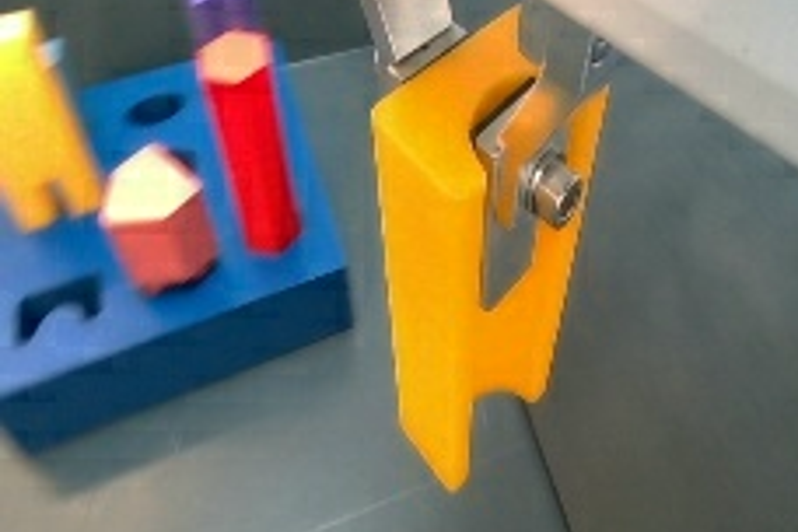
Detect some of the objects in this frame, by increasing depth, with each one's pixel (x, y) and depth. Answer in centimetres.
red pentagonal block: [155, 218], 31.6 cm
blue peg board: [82, 348], 33.4 cm

